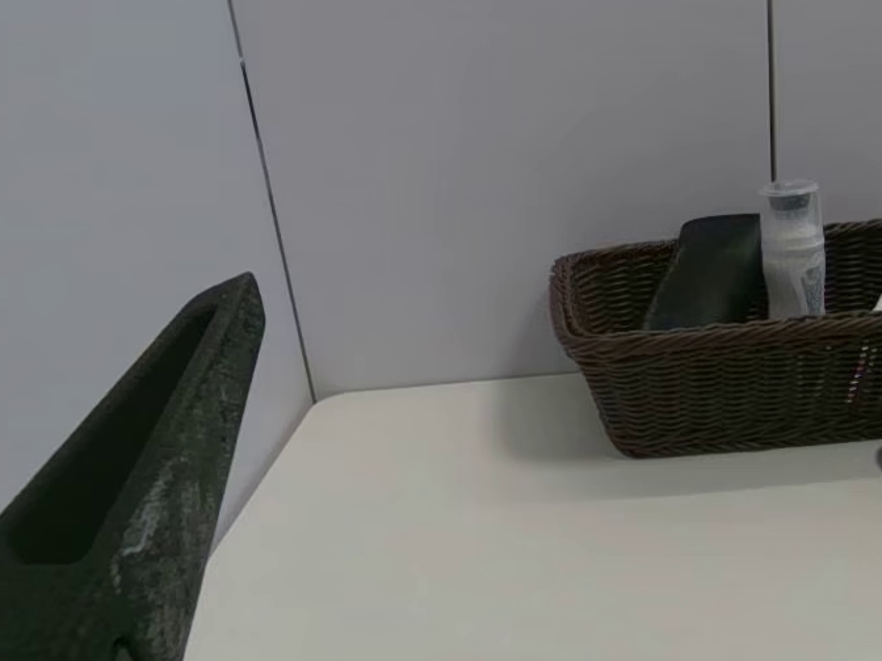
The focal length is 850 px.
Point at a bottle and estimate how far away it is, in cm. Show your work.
Location: (794, 244)
Opposite edges: (761, 250), (824, 247)
Apparent span = sqrt((824 - 761)**2 + (250 - 247)**2) = 63 px
Actual span ~ 3.9 cm
Depth = focal length * actual span / apparent span = 850 * 3.9 / 63 = 52.6 cm
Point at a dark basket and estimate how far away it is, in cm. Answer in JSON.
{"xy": [754, 386], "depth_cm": 52.9}
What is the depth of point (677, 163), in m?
0.659
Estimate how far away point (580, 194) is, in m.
0.674
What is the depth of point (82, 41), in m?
0.438
